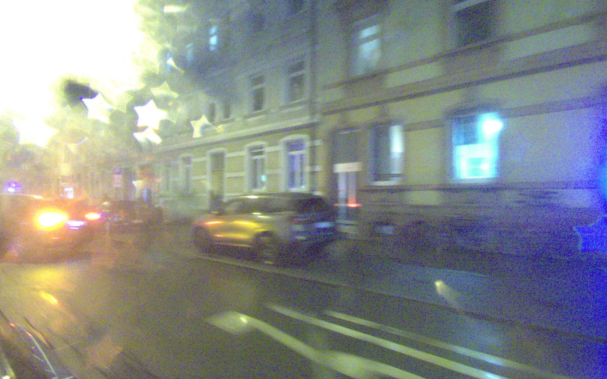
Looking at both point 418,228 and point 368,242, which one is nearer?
point 418,228

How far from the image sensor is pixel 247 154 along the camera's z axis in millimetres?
15243

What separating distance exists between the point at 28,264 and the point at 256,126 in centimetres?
955

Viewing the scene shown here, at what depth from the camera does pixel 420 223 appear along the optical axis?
9.63 m

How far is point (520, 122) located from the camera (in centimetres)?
835

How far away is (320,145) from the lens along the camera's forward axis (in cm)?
1241

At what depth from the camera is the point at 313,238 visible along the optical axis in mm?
7287

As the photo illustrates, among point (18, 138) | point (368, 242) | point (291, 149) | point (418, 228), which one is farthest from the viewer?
point (18, 138)

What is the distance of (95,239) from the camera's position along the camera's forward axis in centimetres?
880

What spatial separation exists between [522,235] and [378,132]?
5.37 metres

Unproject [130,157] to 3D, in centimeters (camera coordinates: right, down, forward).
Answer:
(-1242, -224, 2309)

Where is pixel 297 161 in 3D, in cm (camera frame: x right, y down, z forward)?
(-25, -113, 1346)

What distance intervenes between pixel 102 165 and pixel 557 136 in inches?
1182

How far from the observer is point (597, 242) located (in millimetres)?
7261

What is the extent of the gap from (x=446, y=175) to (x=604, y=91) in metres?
3.75

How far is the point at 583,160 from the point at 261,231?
759cm

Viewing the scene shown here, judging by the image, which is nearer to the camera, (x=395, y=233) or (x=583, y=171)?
(x=583, y=171)

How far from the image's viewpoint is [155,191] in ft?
69.1

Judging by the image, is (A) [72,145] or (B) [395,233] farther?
(A) [72,145]

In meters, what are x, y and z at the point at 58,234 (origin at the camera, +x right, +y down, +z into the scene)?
(-6.10, 1.08, 7.95)

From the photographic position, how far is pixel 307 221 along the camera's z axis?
7205 millimetres

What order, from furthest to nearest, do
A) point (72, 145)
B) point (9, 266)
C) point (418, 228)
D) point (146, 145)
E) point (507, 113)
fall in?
1. point (72, 145)
2. point (146, 145)
3. point (418, 228)
4. point (507, 113)
5. point (9, 266)

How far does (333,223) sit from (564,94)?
20.5 feet
